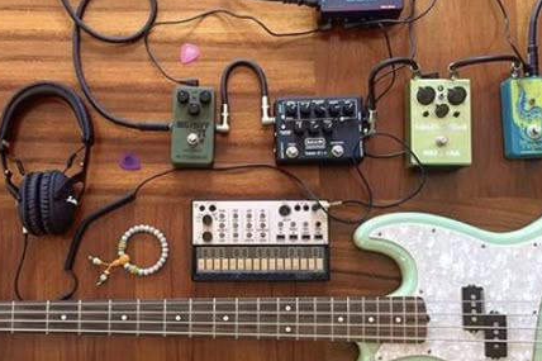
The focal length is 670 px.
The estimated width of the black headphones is 11.2 cm.
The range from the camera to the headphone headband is 96.0 cm.
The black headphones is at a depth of 88.8 cm.
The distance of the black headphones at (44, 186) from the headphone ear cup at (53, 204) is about 2.6 cm.
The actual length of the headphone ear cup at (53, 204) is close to 8.5 cm.
